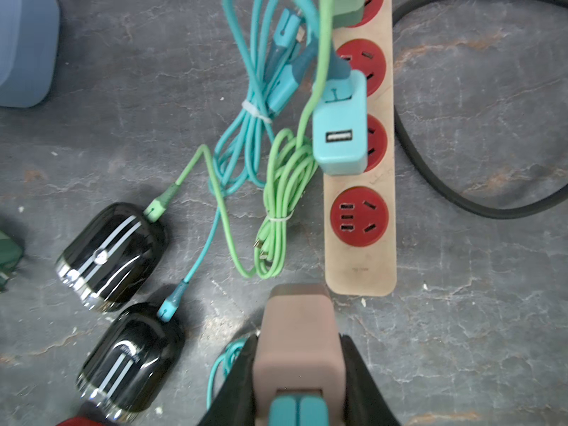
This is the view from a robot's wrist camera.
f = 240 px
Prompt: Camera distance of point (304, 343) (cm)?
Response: 6.9 cm.

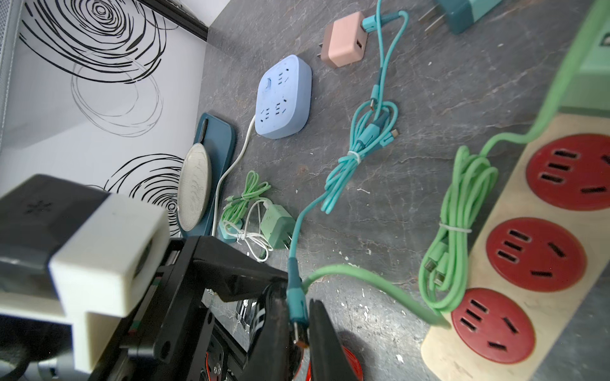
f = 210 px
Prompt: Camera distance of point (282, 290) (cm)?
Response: 13.9 cm.

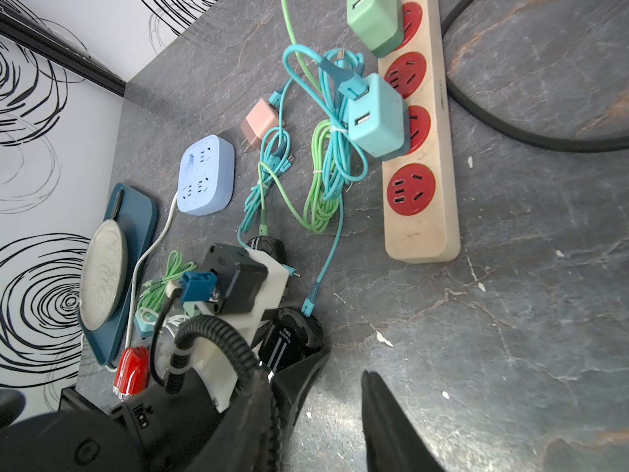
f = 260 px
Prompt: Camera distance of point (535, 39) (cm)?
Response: 19.4 cm.

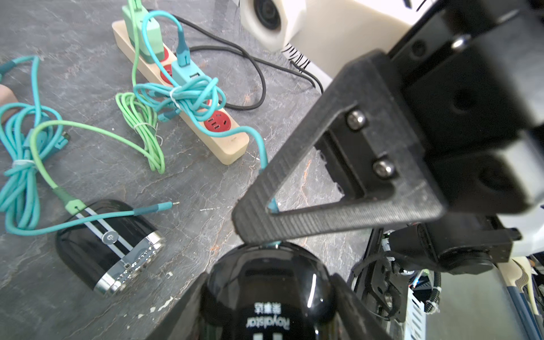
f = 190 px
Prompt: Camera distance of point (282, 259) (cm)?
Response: 7.6 cm.

